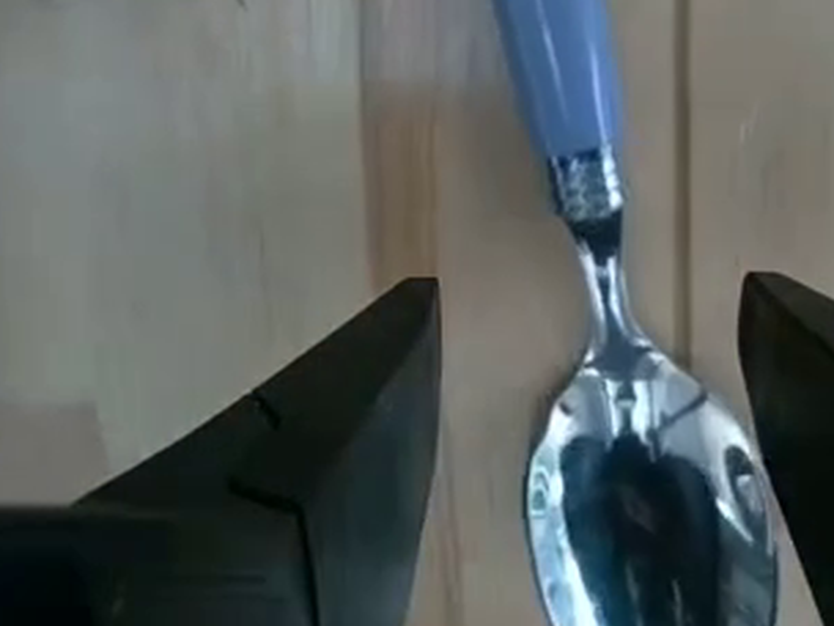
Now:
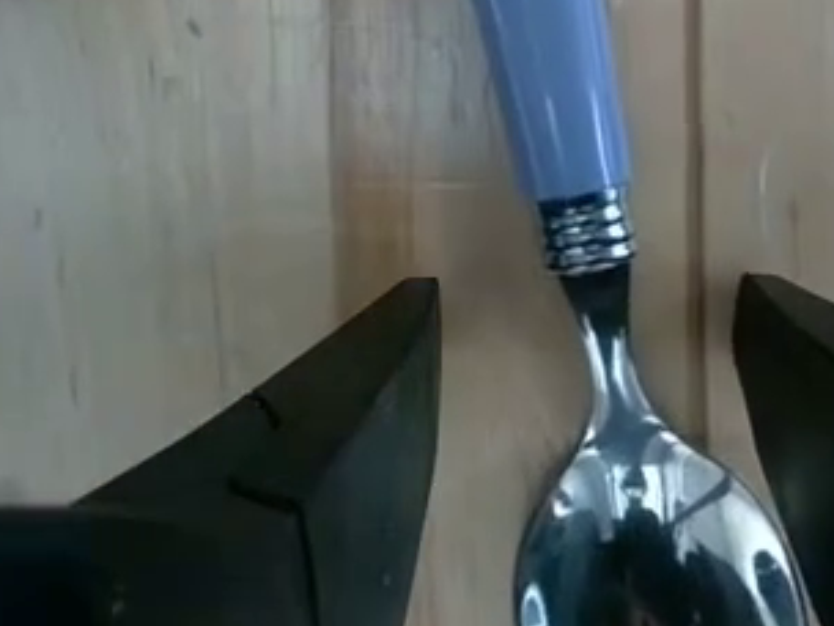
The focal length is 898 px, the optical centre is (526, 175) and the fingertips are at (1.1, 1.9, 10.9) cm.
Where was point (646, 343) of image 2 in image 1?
[638, 270]
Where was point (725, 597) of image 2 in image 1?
[702, 482]
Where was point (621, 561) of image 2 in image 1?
[614, 462]
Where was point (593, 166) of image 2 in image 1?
[593, 126]
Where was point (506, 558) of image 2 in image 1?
[516, 455]
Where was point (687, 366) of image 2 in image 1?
[674, 291]
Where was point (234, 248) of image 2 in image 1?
[278, 198]
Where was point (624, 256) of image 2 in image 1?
[618, 203]
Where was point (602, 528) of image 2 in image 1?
[598, 435]
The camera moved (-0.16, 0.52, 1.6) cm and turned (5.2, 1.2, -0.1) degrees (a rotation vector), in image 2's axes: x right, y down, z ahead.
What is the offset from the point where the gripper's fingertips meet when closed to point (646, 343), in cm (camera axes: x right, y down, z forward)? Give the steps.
In image 1: (638, 270)
Lens distortion: small
Without the rotation = (638, 270) rotated by (-5.2, -1.2, 0.1) degrees = (620, 353)
Parallax in x = 620 − 646 = -26 px
Pixels from centre = 620 − 526 = 94 px
Depth = (focal length × move right − pixels from centre × move ahead) / parallax = (898 × (-0.16) − 94 × 1.6) / (-26) = (-143.68 − 150.4) / (-26) = -294.08 / (-26) = 11.3 cm
Right of the camera = (x − centre x) × depth / focal length = (646 − 526) × 11.3 / 898 = 1.5 cm
Down from the camera = (y − centre y) × depth / focal length = (343 − 175) × 11.3 / 898 = 2.1 cm
From the fingertips = (right, down, depth) − fingertips = (1.5, 2.1, 11.3) − (1.1, 1.9, 10.9) = (0.4, 0.2, 0.4) cm
Between the fingers? yes
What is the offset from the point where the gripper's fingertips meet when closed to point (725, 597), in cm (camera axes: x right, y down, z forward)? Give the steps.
In image 1: (702, 482)
Lens distortion: small
Without the rotation = (702, 482) rotated by (-5.2, -1.2, 0.1) degrees = (688, 575)
Parallax in x = 688 − 725 = -37 px
Pixels from centre = 688 − 526 = 162 px
Depth = (focal length × move right − pixels from centre × move ahead) / parallax = (898 × (-0.16) − 162 × 1.6) / (-37) = (-143.68 − 259.2) / (-37) = -402.88 / (-37) = 10.9 cm
Right of the camera = (x − centre x) × depth / focal length = (725 − 526) × 10.9 / 898 = 2.4 cm
Down from the camera = (y − centre y) × depth / focal length = (597 − 175) × 10.9 / 898 = 5.1 cm
From the fingertips = (right, down, depth) − fingertips = (2.4, 5.1, 10.9) − (1.1, 1.9, 10.9) = (1.3, 3.2, 0.0) cm
Between the fingers? no
